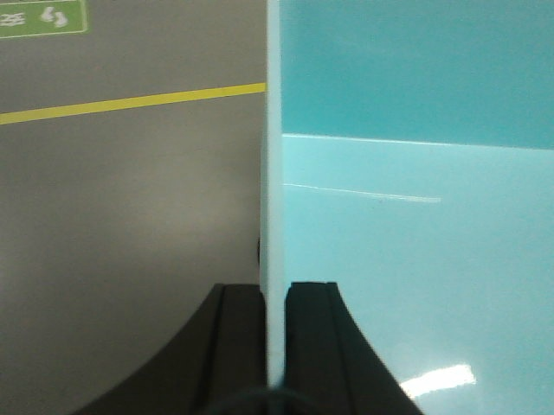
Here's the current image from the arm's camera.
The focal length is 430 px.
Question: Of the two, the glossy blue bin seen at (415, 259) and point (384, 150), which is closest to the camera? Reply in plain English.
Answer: Measured from the camera, the closer of the glossy blue bin seen at (415, 259) and point (384, 150) is the glossy blue bin seen at (415, 259).

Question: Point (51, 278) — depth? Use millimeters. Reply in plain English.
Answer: Seen from the camera, point (51, 278) lies at a depth of 1256mm.

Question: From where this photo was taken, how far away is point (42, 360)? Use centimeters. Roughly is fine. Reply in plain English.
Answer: The depth of point (42, 360) is 113cm.

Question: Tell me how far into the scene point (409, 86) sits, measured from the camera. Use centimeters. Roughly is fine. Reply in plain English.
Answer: From the lens, point (409, 86) is about 25cm away.

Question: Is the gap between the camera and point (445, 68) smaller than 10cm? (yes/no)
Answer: No

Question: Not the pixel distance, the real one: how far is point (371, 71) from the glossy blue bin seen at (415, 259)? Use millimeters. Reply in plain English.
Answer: The direct distance between point (371, 71) and the glossy blue bin seen at (415, 259) works out to 107mm.

